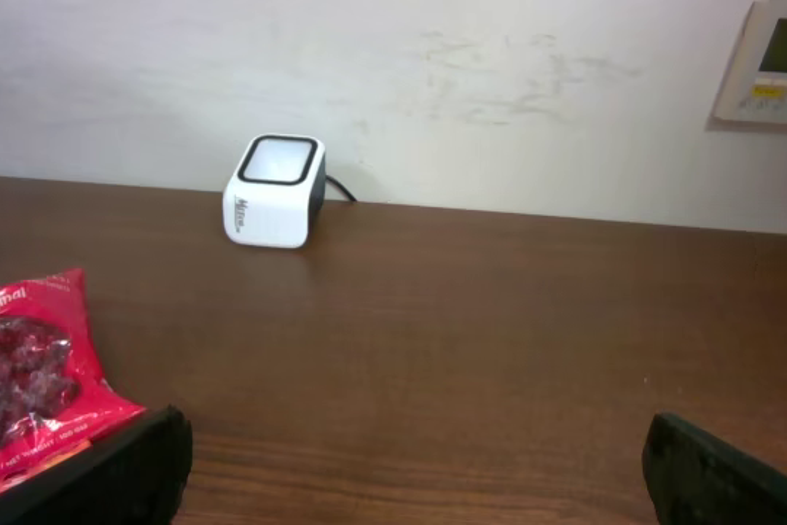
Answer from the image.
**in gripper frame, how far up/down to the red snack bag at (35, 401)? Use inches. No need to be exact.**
Down: 4 inches.

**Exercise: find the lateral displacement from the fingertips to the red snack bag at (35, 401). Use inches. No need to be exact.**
Left: 8 inches.

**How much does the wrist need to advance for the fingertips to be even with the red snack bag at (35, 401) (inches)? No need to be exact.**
Approximately 5 inches.

